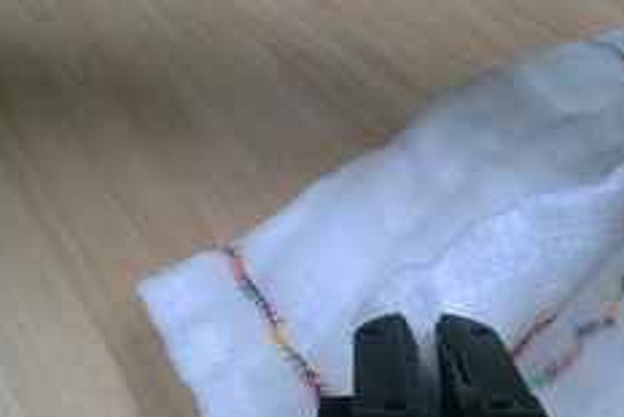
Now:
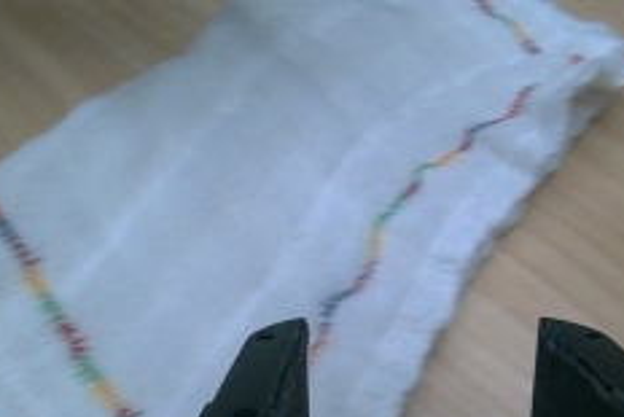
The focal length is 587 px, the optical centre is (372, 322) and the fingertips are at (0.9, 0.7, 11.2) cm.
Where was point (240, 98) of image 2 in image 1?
[459, 182]
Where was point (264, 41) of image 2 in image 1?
[472, 144]
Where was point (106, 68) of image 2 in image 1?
[328, 158]
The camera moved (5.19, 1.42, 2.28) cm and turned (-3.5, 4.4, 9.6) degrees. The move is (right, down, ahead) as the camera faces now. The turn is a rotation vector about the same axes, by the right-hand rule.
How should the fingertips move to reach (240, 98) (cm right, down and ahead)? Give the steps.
Same point in image 1: (459, 182)
Lens distortion: small
Corrected for the turn = (459, 182) rotated by (3.5, -4.4, -9.6) degrees = (387, 136)
Parallax in x = 387 - 240 = 147 px
Pixels from centre = 387 - 372 = 15 px
Depth = (focal length * move right - pixels from centre * move ahead) / parallax = (587 * 5.19 - 15 * 2.28) / 147 = (3046.53 - 34.2) / 147 = 3012.33 / 147 = 20.5 cm
Right of the camera = (x - centre x) * depth / focal length = (240 - 372) * 20.5 / 587 = -4.6 cm
Down from the camera = (y - centre y) * depth / focal length = (98 - 322) * 20.5 / 587 = -7.8 cm
Offset = (right, down, depth) - fingertips = (-4.6, -7.8, 20.5) - (0.9, 0.7, 11.2) = (-5.5, -8.5, 9.3) cm
Between the fingers? no
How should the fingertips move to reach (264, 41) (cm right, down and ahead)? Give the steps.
Same point in image 1: (472, 144)
Lens distortion: small
Corrected for the turn = (472, 144) rotated by (3.5, -4.4, -9.6) degrees = (394, 95)
Parallax in x = 394 - 264 = 130 px
Pixels from centre = 394 - 372 = 22 px
Depth = (focal length * move right - pixels from centre * move ahead) / parallax = (587 * 5.19 - 22 * 2.28) / 130 = (3046.53 - 50.16) / 130 = 2996.37 / 130 = 23.0 cm
Right of the camera = (x - centre x) * depth / focal length = (264 - 372) * 23.0 / 587 = -4.2 cm
Down from the camera = (y - centre y) * depth / focal length = (41 - 322) * 23.0 / 587 = -11.0 cm
Offset = (right, down, depth) - fingertips = (-4.2, -11.0, 23.0) - (0.9, 0.7, 11.2) = (-5.1, -11.7, 11.8) cm
Between the fingers? no
